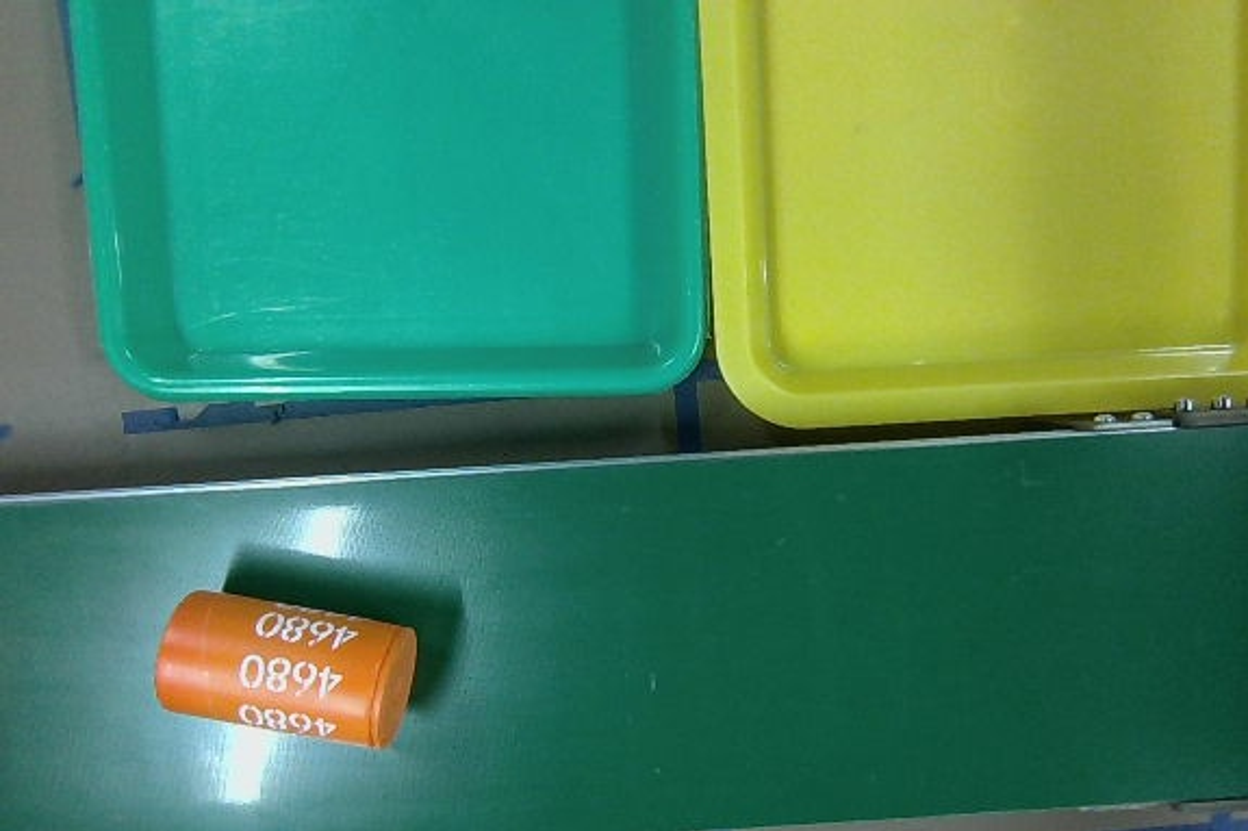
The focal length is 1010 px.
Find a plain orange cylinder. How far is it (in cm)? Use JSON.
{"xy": [244, 660], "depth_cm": 37.3}
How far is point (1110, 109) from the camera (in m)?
0.429
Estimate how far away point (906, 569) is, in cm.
38.9
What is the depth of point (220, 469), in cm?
45.2
